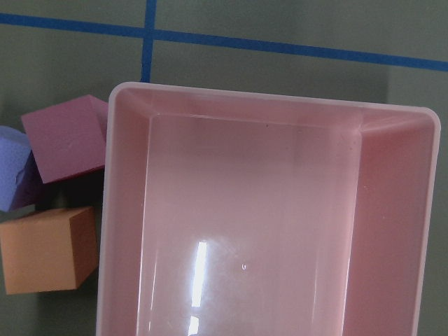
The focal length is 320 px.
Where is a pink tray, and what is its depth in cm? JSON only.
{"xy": [267, 215], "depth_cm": 34.3}
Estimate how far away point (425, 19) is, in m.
0.34
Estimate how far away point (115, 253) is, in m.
0.26
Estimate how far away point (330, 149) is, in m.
0.34
